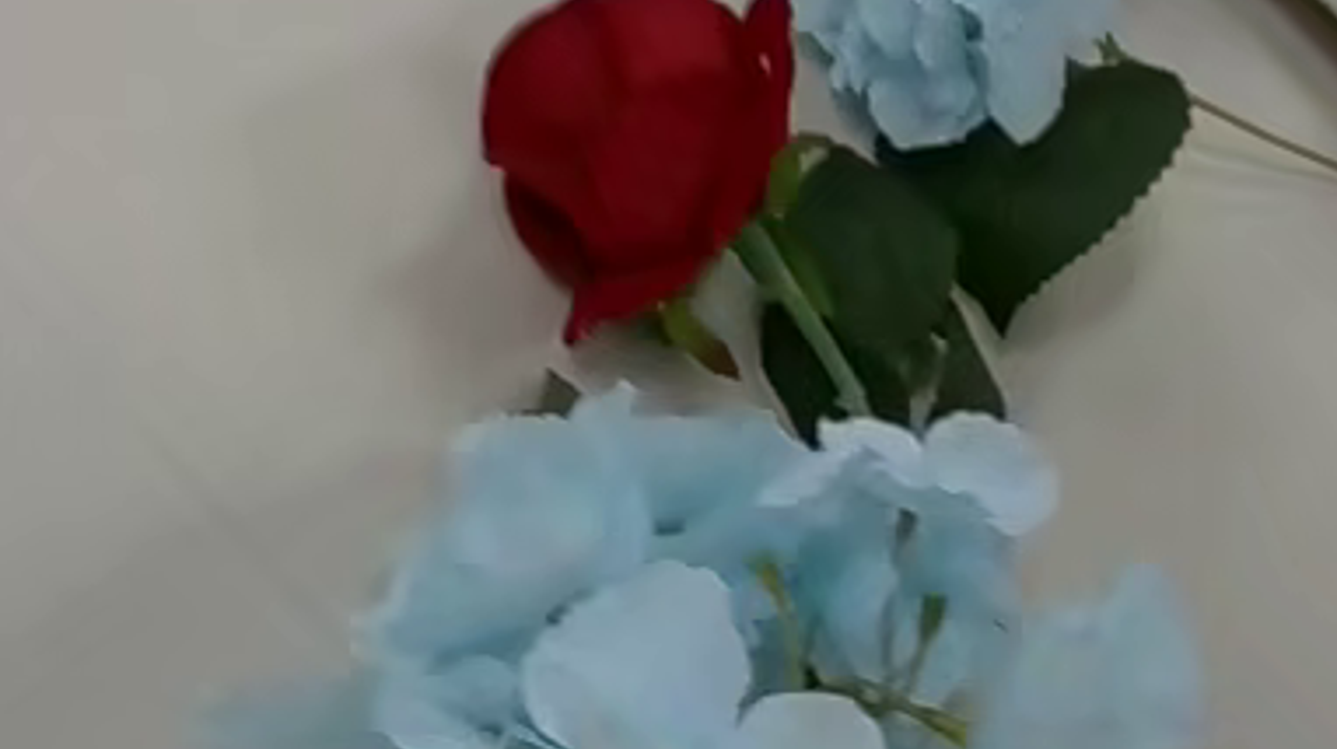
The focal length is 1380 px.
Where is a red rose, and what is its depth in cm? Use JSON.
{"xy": [642, 138], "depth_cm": 28.6}
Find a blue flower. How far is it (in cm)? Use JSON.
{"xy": [726, 691], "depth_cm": 20.1}
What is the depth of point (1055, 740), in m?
0.224
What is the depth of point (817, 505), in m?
0.239
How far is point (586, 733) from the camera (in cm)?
19.2
